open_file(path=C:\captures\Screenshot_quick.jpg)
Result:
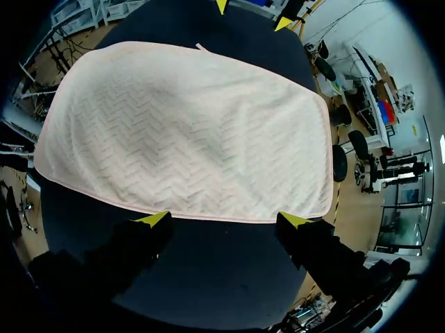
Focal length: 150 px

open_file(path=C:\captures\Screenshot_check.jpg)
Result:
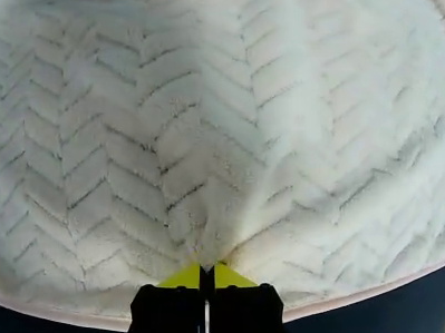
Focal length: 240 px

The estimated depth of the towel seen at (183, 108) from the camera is 108 mm.
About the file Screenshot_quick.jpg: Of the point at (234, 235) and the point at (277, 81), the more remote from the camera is the point at (277, 81).
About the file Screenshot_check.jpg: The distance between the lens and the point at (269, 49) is 111 mm.
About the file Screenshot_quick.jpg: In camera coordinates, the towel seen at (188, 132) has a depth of 228 mm.
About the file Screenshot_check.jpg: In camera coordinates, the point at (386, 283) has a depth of 113 mm.
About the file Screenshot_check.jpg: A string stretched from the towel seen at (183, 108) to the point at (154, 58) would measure 33 mm.
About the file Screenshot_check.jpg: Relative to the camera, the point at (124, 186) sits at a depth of 103 mm.
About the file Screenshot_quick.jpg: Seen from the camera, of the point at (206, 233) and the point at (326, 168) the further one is the point at (326, 168).
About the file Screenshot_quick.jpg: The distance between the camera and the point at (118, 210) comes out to 183 mm.
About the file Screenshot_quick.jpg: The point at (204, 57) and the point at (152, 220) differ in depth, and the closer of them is the point at (152, 220).
